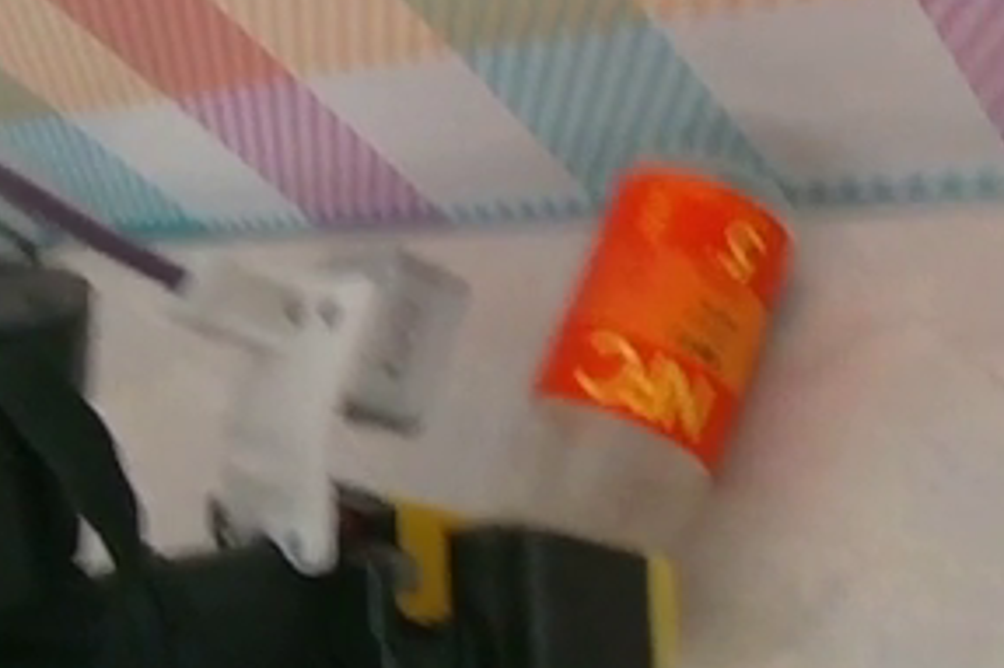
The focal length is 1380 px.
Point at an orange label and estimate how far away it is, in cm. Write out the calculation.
Position in the image: (662, 327)
Endpoints: (627, 418), (727, 187)
Span in pixels = sqrt((727 - 627)^2 + (418 - 187)^2) = 252 px
Real span ≈ 7.5 cm
Distance from the camera = focal length * real span / span in pixels = 1380 * 7.5 / 252 = 41.1 cm
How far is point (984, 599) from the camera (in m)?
0.345
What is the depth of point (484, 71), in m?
0.481
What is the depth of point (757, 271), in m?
0.406
